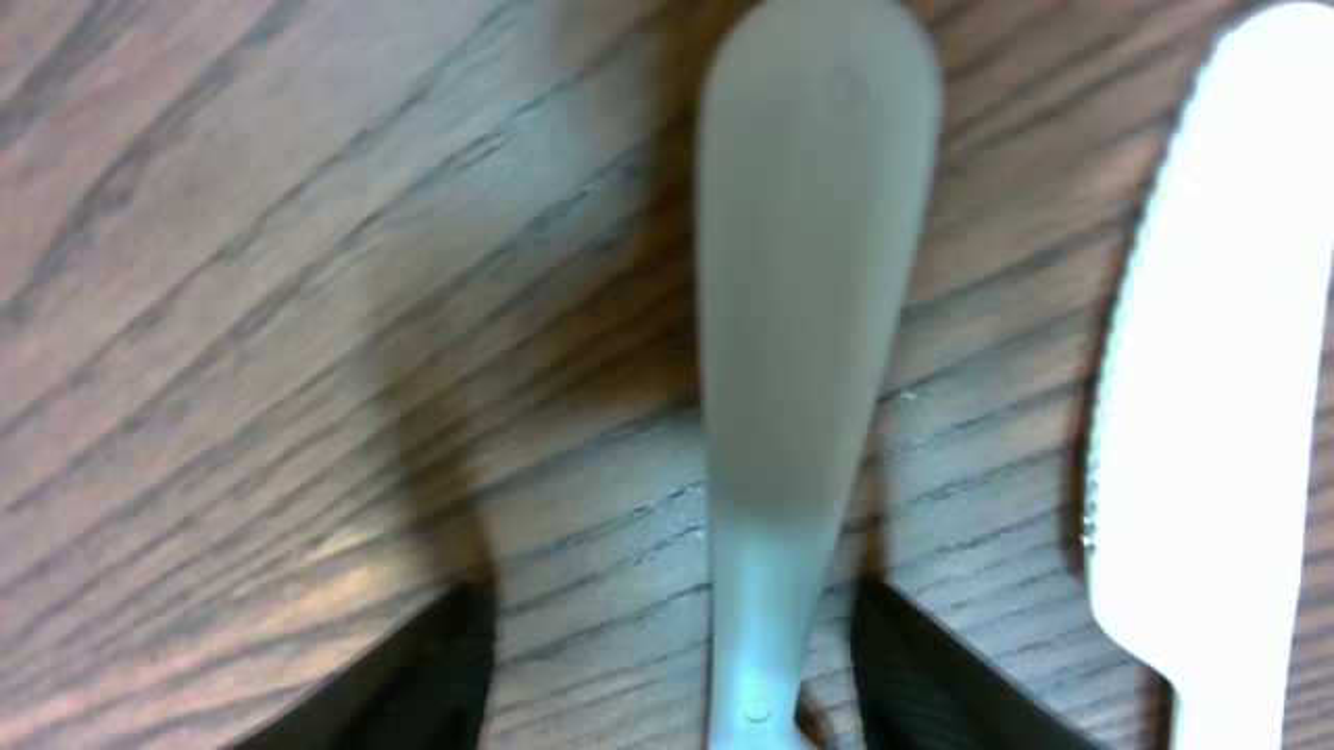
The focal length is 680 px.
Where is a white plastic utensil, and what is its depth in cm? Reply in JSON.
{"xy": [1212, 365], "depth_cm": 7.5}
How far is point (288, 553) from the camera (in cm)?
9.5
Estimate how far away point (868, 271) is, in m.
0.07
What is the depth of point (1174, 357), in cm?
7.5
